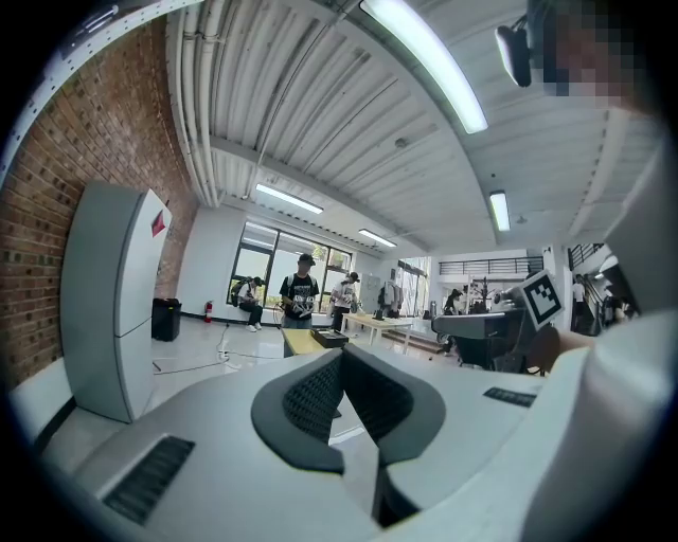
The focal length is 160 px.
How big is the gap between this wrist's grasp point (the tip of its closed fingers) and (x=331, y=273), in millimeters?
4835

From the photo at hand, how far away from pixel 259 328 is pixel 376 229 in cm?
367.7

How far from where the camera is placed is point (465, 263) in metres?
4.487

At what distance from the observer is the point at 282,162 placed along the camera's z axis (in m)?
2.009

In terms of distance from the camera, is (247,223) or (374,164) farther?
(247,223)

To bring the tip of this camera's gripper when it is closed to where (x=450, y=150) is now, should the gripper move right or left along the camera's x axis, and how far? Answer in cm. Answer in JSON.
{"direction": "right", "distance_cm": 123.0}

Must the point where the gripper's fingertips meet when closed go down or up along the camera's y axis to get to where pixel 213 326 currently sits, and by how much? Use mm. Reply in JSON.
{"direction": "down", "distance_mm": 1054}

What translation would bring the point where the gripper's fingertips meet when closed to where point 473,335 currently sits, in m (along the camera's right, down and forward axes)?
(0.168, 0.033, 0.060)

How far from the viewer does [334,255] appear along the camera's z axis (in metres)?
5.021

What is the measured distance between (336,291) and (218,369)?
237.9 centimetres

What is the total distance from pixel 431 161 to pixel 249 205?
3.682 m

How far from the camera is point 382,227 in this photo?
3.276 meters

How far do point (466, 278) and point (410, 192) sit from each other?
3.938 meters

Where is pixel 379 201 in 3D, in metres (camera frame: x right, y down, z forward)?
(0.702, -1.243, 2.735)

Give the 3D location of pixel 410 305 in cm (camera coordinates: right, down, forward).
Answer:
(238.5, 121.5, 519.6)

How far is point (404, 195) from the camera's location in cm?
241.1

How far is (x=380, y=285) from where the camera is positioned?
18.345 ft

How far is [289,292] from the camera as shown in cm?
192.1

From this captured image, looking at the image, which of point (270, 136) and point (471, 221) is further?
point (471, 221)

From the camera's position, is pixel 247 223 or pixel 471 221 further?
pixel 247 223

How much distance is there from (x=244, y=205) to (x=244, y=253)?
3.720ft

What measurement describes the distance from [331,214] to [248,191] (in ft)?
6.109

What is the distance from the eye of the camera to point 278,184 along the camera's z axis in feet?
8.563

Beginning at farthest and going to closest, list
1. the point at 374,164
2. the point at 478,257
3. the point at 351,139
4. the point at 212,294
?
the point at 478,257 → the point at 212,294 → the point at 374,164 → the point at 351,139

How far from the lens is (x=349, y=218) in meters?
3.667

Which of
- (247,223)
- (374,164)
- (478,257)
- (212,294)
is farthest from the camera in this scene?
(478,257)

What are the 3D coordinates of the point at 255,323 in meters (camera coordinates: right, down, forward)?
(-1.834, 1.153, 3.138)
